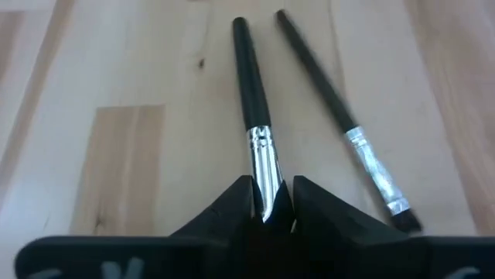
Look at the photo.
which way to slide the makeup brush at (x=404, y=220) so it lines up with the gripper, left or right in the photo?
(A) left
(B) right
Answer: A
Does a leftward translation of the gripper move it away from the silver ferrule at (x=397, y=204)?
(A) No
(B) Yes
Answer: B
